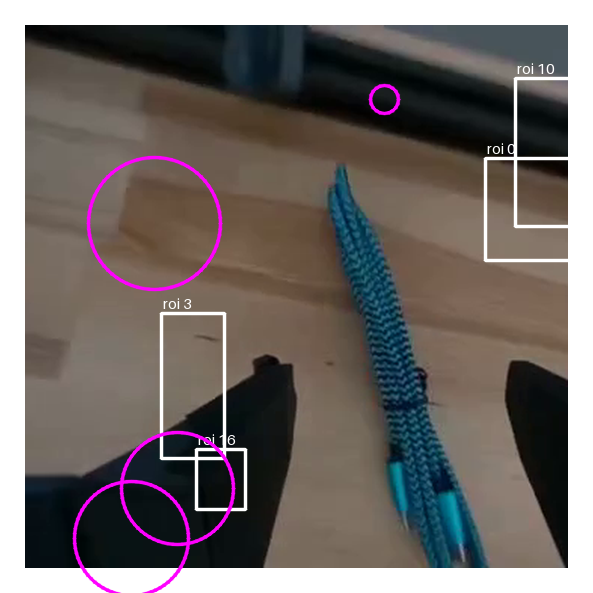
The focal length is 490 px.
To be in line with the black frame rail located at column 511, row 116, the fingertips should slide 0.039 m to the right.
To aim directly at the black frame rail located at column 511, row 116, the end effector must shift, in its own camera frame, up.
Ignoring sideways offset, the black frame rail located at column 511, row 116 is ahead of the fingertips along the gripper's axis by 0.078 m.
